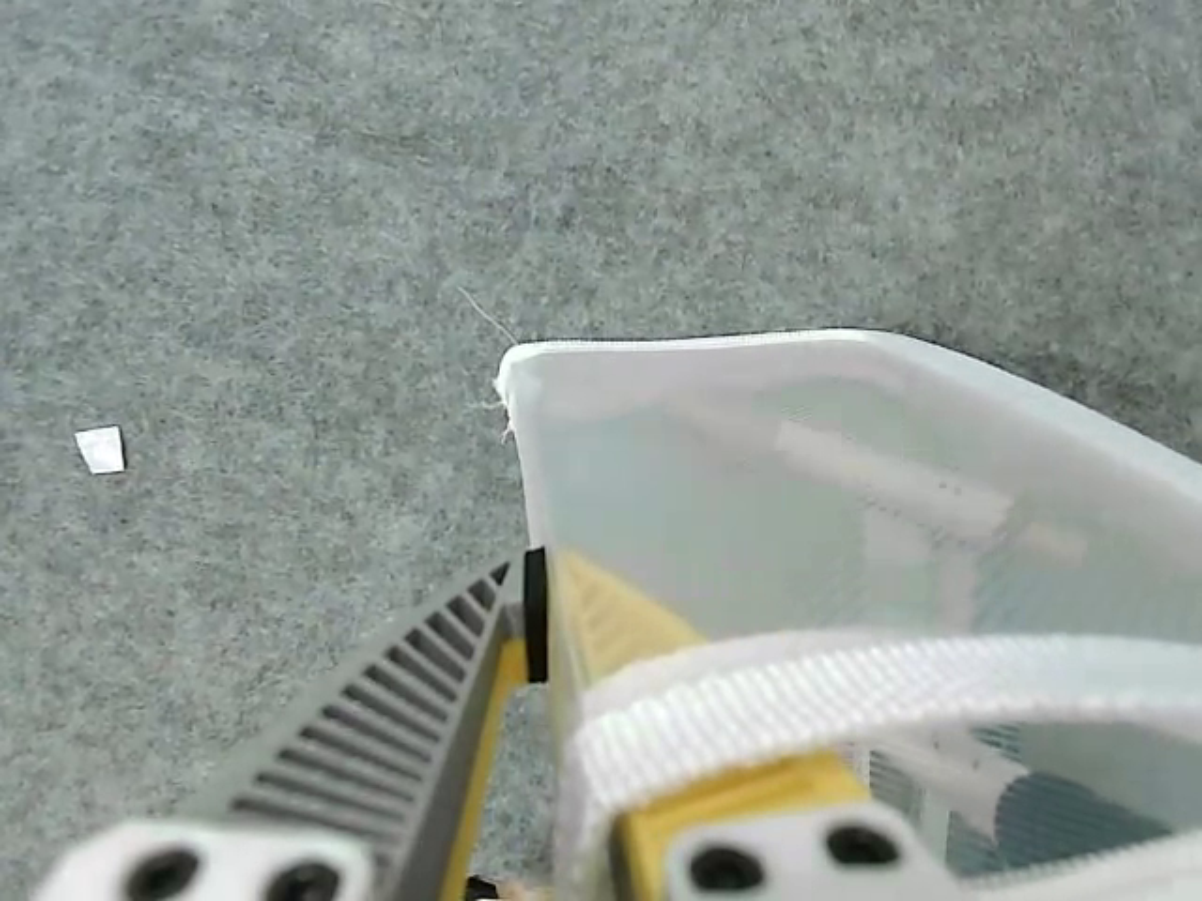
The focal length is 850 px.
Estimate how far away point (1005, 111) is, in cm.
26.9
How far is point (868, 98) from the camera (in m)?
0.267
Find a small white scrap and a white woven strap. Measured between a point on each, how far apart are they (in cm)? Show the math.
Small white scrap: at (102, 449), depth ≈ 26.5 cm
White woven strap: at (791, 695), depth ≈ 9.3 cm
Difference across the image ≈ 17.2 cm
Depth difference = 26.5 - 9.3 = 17.2 cm
Distance = √(difference across the image² + depth difference²) = √(17.2² + 17.2²) = 24.3 cm
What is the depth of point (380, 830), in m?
0.078
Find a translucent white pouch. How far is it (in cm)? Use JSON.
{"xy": [932, 564], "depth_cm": 25.2}
